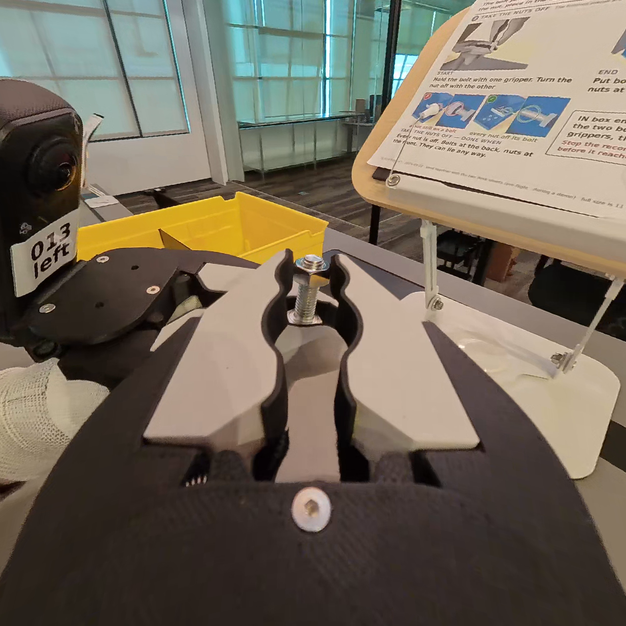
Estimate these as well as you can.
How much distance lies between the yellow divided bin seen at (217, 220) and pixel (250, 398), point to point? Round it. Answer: 49cm
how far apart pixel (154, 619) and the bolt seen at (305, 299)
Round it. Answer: 11cm
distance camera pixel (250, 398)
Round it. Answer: 7cm
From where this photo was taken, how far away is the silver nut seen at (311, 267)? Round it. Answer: 14cm
